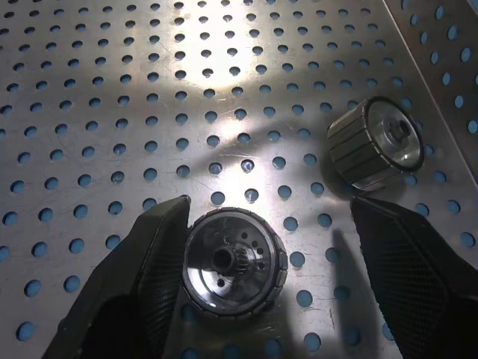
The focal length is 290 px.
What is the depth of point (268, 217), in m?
0.12
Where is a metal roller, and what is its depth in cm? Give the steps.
Position in the image: (376, 145)
Edge pixels: (356, 107), (391, 179)
Size in the image = √((391 - 356)² + (179 - 107)²) = 80 px
True size ≈ 3.2 cm
Distance = focal length · true size / size in the image = 290 · 3.2 / 80 = 11.6 cm
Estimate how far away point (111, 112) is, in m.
0.15
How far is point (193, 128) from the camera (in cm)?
14.4
